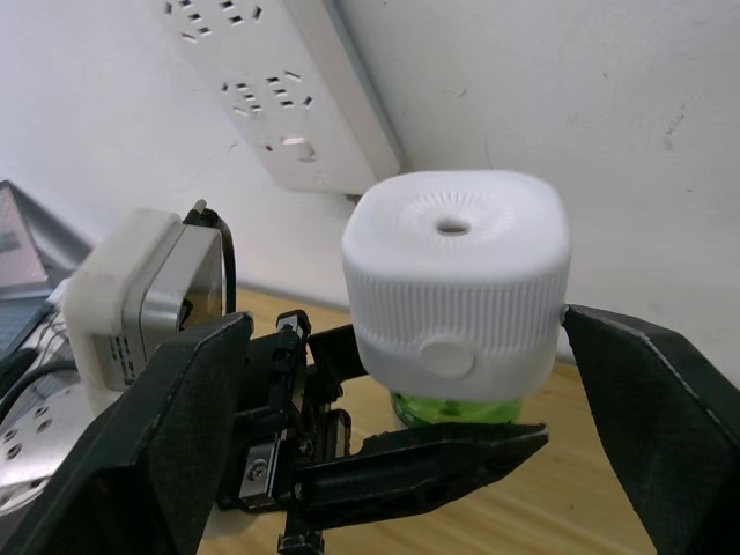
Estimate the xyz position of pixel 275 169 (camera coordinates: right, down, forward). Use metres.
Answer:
(-0.059, -0.065, 0.277)

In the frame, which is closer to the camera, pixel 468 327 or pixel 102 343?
pixel 468 327

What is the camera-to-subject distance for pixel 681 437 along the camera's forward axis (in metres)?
0.064

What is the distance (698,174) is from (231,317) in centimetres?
18.5

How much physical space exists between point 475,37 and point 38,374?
0.230 meters

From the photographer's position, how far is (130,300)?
116mm

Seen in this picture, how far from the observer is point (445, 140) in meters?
0.230

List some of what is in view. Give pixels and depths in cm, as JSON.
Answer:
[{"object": "heater", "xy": [458, 278], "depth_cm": 8.9}]

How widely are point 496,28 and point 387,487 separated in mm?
169

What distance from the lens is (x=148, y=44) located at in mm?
292

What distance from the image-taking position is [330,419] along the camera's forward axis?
165mm

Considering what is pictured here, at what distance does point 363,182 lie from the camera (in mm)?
246

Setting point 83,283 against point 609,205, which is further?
point 609,205

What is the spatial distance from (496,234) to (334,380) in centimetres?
10.1

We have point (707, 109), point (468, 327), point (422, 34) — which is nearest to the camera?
point (468, 327)

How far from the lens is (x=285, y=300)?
1.616 feet

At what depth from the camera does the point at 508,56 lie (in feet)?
0.594

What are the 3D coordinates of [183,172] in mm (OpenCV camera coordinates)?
(-170, -94, 407)
